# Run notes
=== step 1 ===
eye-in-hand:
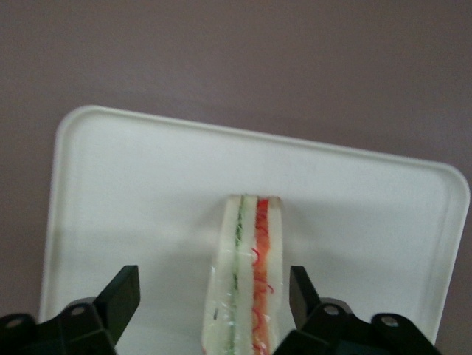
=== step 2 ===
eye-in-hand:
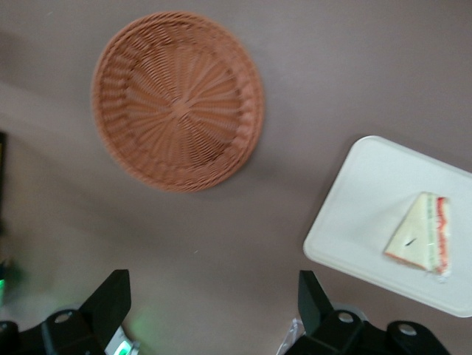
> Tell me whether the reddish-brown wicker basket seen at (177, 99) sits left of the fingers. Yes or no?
yes
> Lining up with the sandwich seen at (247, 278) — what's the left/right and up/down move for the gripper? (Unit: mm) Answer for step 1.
right by 19, down by 25
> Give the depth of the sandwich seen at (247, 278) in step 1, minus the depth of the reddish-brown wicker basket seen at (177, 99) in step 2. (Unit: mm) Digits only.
-309
